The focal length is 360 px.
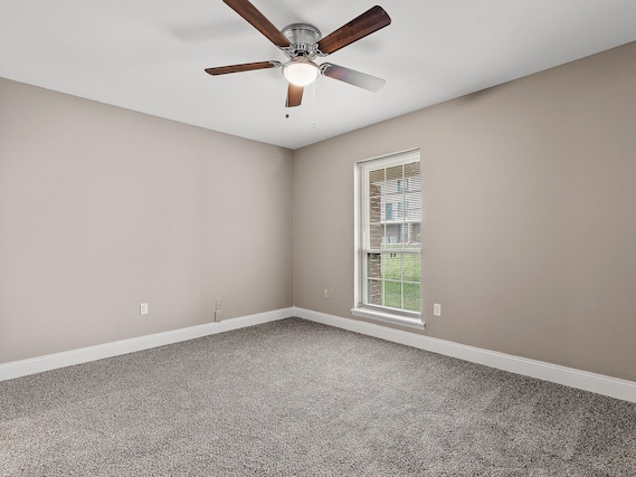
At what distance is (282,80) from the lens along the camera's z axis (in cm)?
305

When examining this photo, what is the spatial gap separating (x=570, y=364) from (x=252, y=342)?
2.91 m

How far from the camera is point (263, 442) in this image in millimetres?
2000

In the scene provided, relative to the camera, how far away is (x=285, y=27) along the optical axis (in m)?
2.27

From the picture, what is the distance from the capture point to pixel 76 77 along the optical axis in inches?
116

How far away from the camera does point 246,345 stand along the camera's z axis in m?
3.80

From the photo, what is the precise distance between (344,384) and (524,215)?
2046mm

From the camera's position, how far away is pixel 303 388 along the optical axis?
2.74 m

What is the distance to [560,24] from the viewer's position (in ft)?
7.44

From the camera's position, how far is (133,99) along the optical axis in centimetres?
341

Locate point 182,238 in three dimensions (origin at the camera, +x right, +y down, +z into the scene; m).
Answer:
(-1.53, 0.00, 4.04)

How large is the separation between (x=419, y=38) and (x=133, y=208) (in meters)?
3.03

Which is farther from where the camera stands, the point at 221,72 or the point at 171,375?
the point at 171,375

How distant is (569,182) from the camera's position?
277 centimetres

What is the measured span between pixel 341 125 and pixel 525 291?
2.59 metres

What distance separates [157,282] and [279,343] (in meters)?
1.47

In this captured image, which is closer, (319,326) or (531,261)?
(531,261)

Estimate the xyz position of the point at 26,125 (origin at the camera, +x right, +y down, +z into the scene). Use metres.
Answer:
(-2.48, -0.96, 3.04)

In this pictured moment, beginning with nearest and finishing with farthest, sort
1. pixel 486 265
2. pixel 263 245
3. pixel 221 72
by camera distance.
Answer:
pixel 221 72, pixel 486 265, pixel 263 245

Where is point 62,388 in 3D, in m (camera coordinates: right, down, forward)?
(-1.96, 1.15, 2.74)

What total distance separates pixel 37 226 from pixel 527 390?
13.7 feet

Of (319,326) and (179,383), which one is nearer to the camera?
(179,383)

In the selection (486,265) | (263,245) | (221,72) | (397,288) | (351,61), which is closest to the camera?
(221,72)
